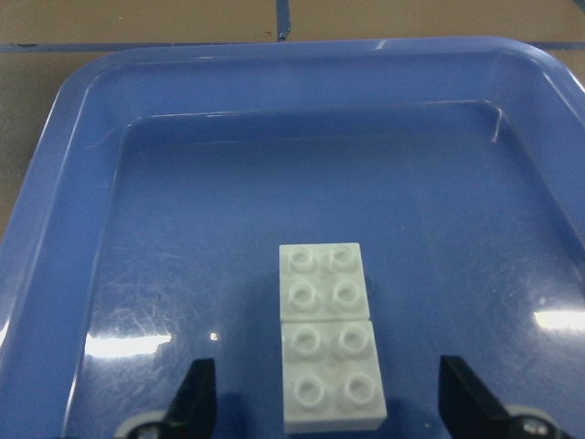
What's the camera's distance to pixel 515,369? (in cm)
16.0
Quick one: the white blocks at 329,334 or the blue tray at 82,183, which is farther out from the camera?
blue tray
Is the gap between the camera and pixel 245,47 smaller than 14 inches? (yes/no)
yes
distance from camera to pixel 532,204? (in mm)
210
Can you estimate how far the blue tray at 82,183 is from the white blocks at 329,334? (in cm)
12.8
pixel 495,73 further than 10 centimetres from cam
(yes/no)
yes
